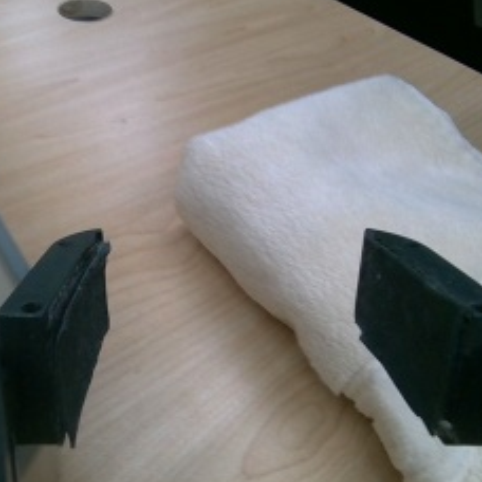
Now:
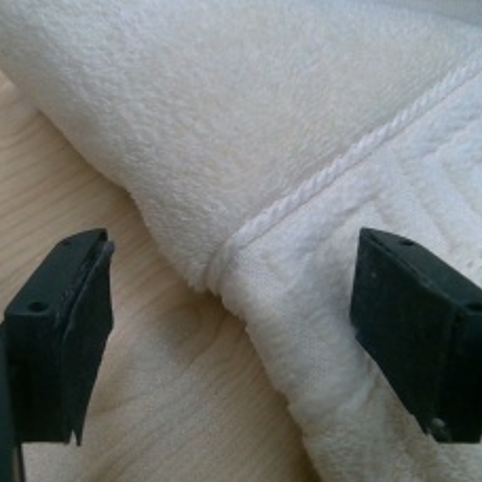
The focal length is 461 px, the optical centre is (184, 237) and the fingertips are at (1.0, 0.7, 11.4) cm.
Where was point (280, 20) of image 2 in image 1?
[394, 222]
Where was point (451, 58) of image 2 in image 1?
out of view
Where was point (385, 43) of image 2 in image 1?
[461, 240]
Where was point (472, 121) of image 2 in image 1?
out of view
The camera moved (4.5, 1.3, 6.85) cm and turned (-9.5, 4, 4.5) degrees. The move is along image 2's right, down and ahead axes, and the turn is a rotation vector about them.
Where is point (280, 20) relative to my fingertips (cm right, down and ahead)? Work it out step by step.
Match in image 1: (394, 222)
Lens distortion: small
Corrected for the turn = (394, 222) rotated by (9.5, -4, -4.5) degrees = (356, 131)
Parallax in y = 131 - 20 = 111 px
Pixels from centre = 131 - 237 = -106 px
Depth = (focal length · move down - pixels from centre · move ahead) / parallax = (461 · 1.3 - (-106) · 6.85) / 111 = (599.3 - (-726.1)) / 111 = 1325.4 / 111 = 11.9 cm
Right of the camera = (x - centre x) · depth / focal length = (280 - 184) · 11.9 / 461 = 2.5 cm
Down from the camera = (y - centre y) · depth / focal length = (20 - 237) · 11.9 / 461 = -5.6 cm
Offset = (right, down, depth) - fingertips = (2.5, -5.6, 11.9) - (1.0, 0.7, 11.4) = (1.5, -6.3, 0.5) cm
If I closed now, would that point be between the fingertips? no
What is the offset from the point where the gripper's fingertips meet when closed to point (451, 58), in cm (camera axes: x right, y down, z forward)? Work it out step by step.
Match in image 1: out of view, so can't triangulate
Estimated depth ≈ 13.4 cm
Right of the camera ≈ 7.9 cm
Down from the camera ≈ -5.3 cm
Offset = (right, down, depth) - fingertips = (7.9, -5.3, 13.4) - (1.0, 0.7, 11.4) = (6.9, -6.0, 2.0) cm
If I closed now, would that point be between the fingertips? no
